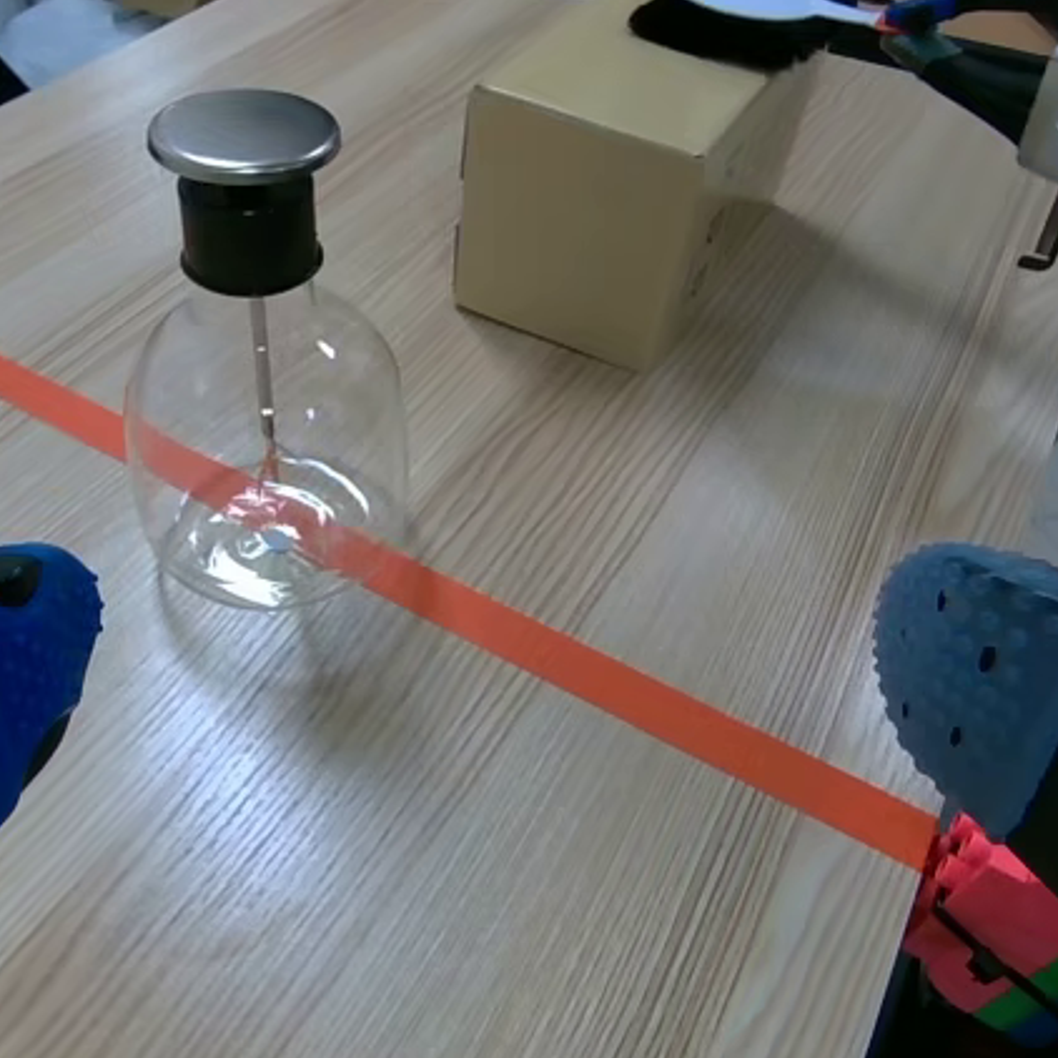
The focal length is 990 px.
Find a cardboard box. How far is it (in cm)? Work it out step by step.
Position in the image: (605, 204)
Endpoints: (504, 321), (681, 53)
Size in the image = sqrt((681 - 504)^2 + (321 - 53)^2) = 321 px
True size: about 12.9 cm
Depth = focal length * true size / size in the image = 990 * 12.9 / 321 = 39.8 cm
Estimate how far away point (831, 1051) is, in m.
0.25
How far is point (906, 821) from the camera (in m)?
0.30
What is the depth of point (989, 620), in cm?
9.1
